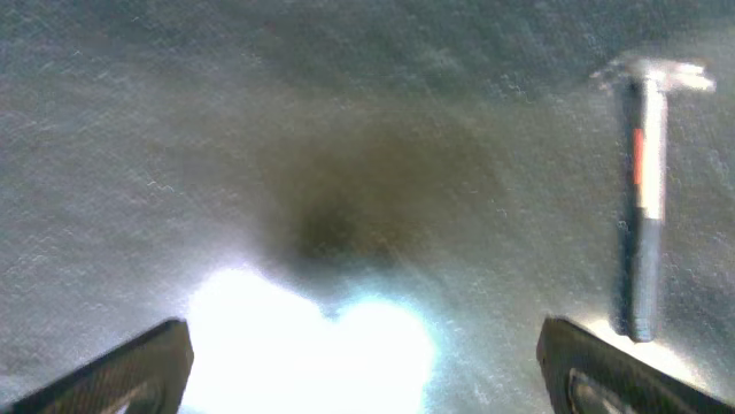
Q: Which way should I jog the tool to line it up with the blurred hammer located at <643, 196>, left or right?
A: right
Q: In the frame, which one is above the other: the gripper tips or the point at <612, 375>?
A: the gripper tips
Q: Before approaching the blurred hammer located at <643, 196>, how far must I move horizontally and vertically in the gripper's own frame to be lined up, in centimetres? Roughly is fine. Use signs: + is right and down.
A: (18, 3)
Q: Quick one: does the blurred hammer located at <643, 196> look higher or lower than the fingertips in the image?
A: higher
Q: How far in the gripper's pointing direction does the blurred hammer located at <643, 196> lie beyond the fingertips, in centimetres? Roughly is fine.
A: 15
